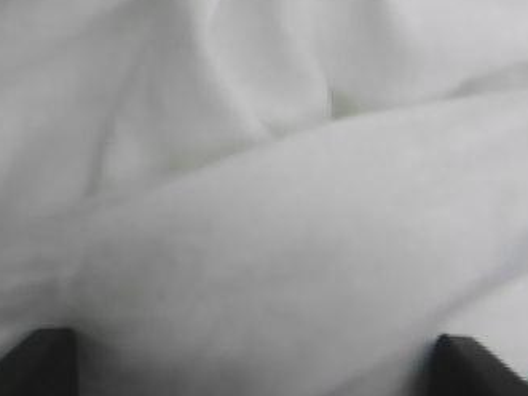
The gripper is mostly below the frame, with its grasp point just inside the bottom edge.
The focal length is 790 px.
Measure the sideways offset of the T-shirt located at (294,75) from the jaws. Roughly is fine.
6 mm to the right
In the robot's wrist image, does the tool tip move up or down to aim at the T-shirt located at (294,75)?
up
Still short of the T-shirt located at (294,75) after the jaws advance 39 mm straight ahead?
no
